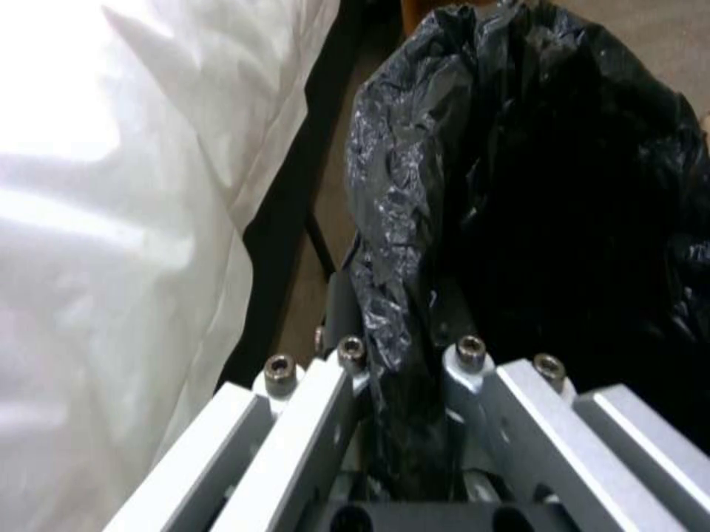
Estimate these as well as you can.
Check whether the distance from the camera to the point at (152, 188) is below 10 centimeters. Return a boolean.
false
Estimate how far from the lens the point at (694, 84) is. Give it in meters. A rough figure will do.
0.78 meters
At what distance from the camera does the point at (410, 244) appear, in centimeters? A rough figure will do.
10 centimeters
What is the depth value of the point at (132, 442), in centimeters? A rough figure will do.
25 centimeters
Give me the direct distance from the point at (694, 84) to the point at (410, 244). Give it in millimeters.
1039 millimeters
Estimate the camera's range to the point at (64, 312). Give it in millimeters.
213 millimeters
